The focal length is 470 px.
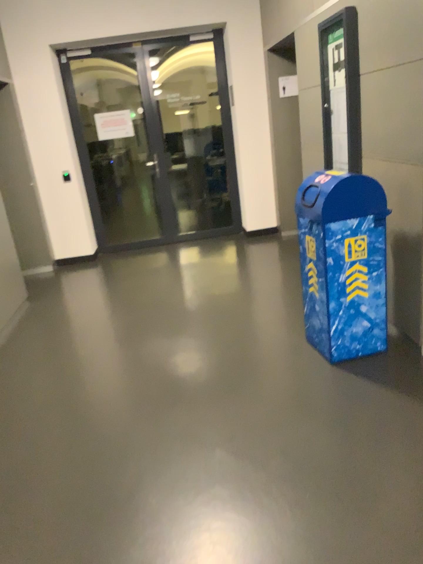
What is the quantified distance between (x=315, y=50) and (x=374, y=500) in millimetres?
3096

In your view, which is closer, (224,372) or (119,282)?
(224,372)

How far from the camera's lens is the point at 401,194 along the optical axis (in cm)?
266

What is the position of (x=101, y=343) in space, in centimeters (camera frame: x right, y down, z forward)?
(-81, 50, 349)

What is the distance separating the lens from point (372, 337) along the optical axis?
2.72 m

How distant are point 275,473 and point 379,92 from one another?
2.10m

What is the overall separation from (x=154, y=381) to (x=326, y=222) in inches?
54.2

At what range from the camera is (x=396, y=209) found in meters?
2.68

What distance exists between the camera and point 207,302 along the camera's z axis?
4.07 meters

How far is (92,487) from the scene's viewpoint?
2.06 m

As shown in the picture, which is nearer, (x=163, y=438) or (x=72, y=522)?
(x=72, y=522)

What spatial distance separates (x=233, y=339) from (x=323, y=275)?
92cm

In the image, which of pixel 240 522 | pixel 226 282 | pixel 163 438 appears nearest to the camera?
pixel 240 522

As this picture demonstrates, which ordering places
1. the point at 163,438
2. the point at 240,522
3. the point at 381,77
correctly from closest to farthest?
1. the point at 240,522
2. the point at 163,438
3. the point at 381,77

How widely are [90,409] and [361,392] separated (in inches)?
58.7

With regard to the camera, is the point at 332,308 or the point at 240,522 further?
the point at 332,308

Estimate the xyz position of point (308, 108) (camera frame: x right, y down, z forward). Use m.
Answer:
(0.79, -1.36, 3.82)

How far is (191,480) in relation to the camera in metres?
2.03

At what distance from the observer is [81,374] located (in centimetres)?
305

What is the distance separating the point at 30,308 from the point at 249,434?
294cm

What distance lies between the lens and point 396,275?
269 centimetres

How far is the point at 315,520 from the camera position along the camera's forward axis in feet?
5.77

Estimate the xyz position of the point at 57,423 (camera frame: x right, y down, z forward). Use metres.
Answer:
(-0.83, 0.80, 2.55)
